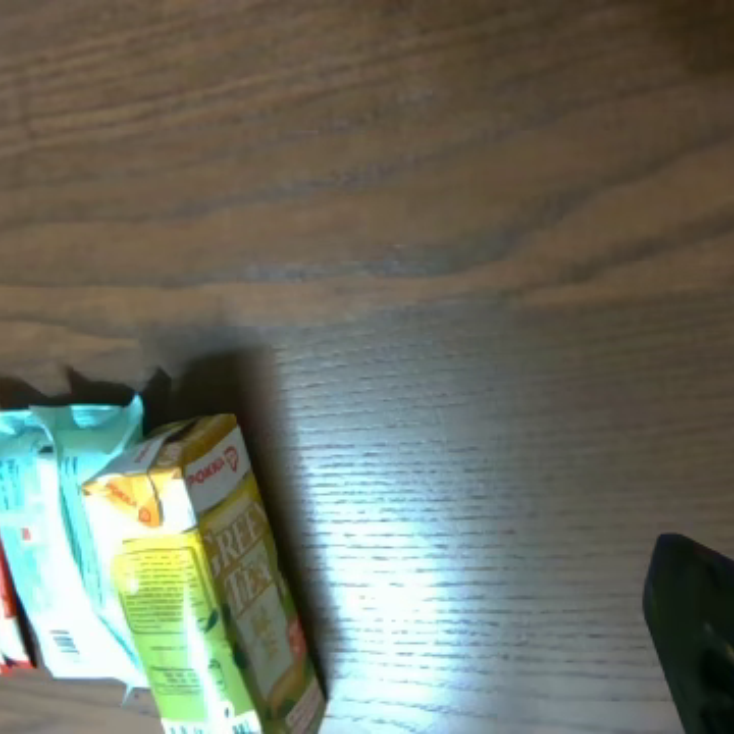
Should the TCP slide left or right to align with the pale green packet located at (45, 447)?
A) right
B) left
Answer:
B) left
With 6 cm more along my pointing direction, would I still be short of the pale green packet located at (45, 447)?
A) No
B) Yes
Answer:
B) Yes
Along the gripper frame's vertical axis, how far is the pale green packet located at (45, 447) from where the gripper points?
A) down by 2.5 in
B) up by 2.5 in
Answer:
A) down by 2.5 in
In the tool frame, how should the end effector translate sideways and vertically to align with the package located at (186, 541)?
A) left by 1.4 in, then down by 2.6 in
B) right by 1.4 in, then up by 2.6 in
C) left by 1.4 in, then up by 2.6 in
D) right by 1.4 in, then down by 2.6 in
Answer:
A) left by 1.4 in, then down by 2.6 in
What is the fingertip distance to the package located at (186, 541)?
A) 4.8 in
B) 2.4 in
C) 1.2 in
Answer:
A) 4.8 in
